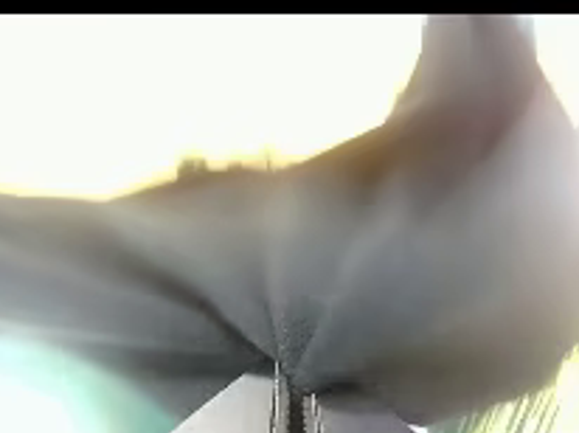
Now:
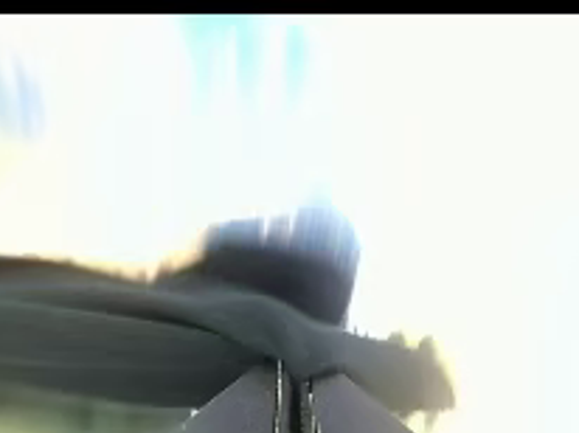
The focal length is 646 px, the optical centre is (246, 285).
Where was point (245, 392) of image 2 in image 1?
on the gripper
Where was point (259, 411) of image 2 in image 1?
on the gripper
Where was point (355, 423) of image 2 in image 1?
on the gripper
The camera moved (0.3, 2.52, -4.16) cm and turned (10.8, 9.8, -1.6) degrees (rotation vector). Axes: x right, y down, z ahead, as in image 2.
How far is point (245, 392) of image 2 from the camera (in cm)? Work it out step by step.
Same point in image 1: it moves with the camera, so can't triangulate
Depth by eye ≈ 13.4 cm
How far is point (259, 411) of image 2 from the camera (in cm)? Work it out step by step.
Same point in image 1: it moves with the camera, so can't triangulate
Depth by eye ≈ 12.4 cm
